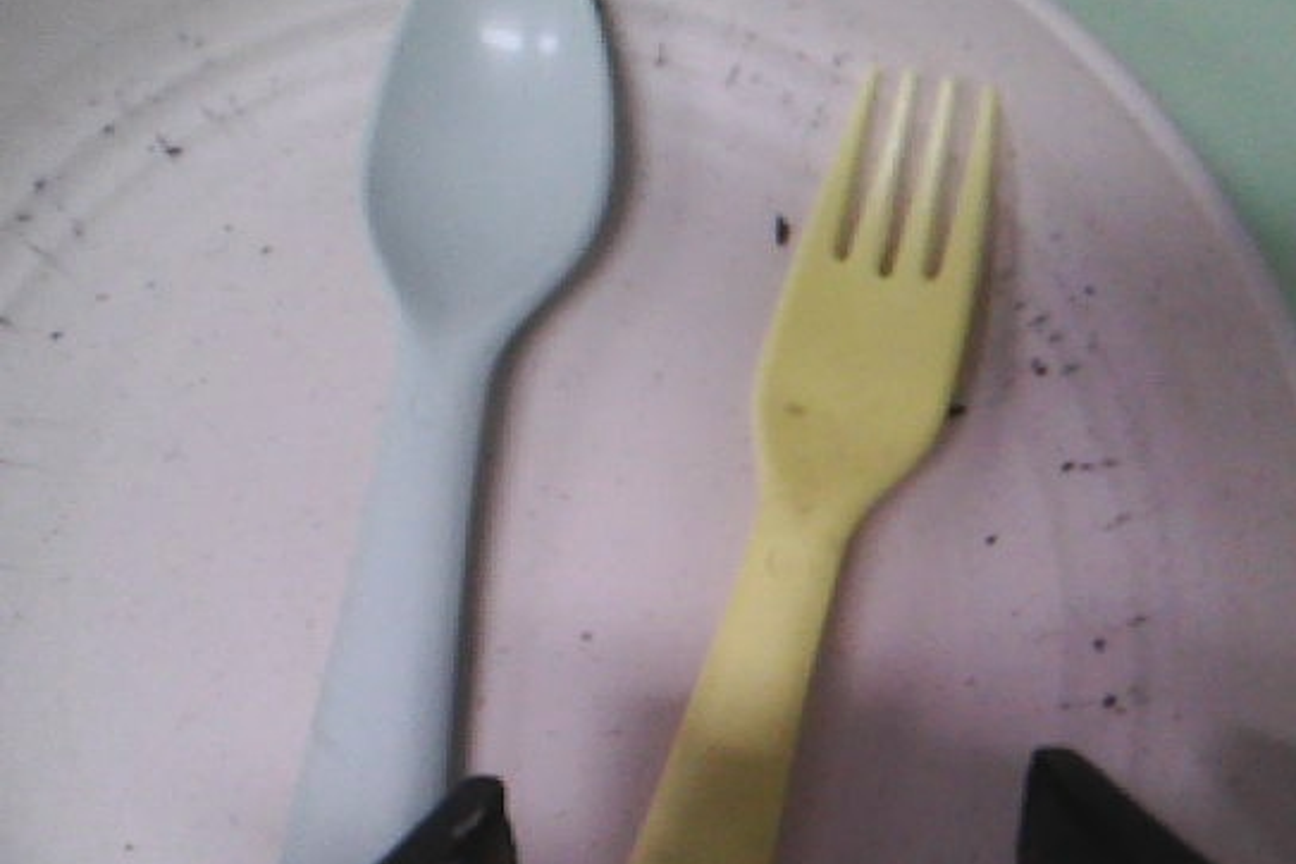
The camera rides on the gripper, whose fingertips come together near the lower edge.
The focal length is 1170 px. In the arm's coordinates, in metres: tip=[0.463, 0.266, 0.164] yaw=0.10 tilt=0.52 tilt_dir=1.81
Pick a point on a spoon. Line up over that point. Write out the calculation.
Spoon: pixel (490, 163)
Going straight down, the gripper lands at: (807, 823)
Offset right in the picture ≈ -0.039 m
Offset up in the picture ≈ 0.086 m
Picture right, in the arm's axes = (cos(yaw), sin(yaw)) = (cos(0.10), sin(0.10)) = (0.995, 0.100)
Picture up, in the arm's axes = (-sin(yaw), cos(yaw)) = (-0.100, 0.995)
Move = offset right · picture right + offset up · picture up = -0.039 · (0.995, 0.100) + 0.086 · (-0.100, 0.995) = (-0.047, 0.082) m
New position = tip + move = (0.463, 0.266) + (-0.047, 0.082) = (0.416, 0.348) m
Length of the move = √((-0.047)² + 0.082²) = 0.095 m
Lined up before the move (within 0.02 m)? 0.095 ≥ 0.02, so no
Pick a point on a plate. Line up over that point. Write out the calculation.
Plate: pixel (1111, 571)
Going straight down, the gripper lands at: (807, 823)
Offset right in the picture ≈ 0.040 m
Offset up in the picture ≈ 0.030 m
Picture right, in the arm's axes = (cos(yaw), sin(yaw)) = (cos(0.10), sin(0.10)) = (0.995, 0.100)
Picture up, in the arm's axes = (-sin(yaw), cos(yaw)) = (-0.100, 0.995)
Move = offset right · picture right + offset up · picture up = 0.040 · (0.995, 0.100) + 0.030 · (-0.100, 0.995) = (0.037, 0.034) m
New position = tip + move = (0.463, 0.266) + (0.037, 0.034) = (0.500, 0.300) m
Length of the move = √(0.037² + 0.034²) = 0.050 m
Lined up before the move (within 0.02 m)? 0.050 ≥ 0.02, so no
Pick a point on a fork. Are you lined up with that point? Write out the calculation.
Fork: pixel (872, 318)
Going straight down, the gripper lands at: (807, 823)
Offset right in the picture ≈ 0.011 m
Offset up in the picture ≈ 0.062 m
Picture right, in the arm's axes = (cos(yaw), sin(yaw)) = (cos(0.10), sin(0.10)) = (0.995, 0.100)
Picture up, in the arm's axes = (-sin(yaw), cos(yaw)) = (-0.100, 0.995)
Move = offset right · picture right + offset up · picture up = 0.011 · (0.995, 0.100) + 0.062 · (-0.100, 0.995) = (0.005, 0.063) m
New position = tip + move = (0.463, 0.266) + (0.005, 0.063) = (0.468, 0.329) m
Length of the move = √(0.005² + 0.063²) = 0.063 m
Lined up (within 0.02 m)? 0.063 ≥ 0.02, so no
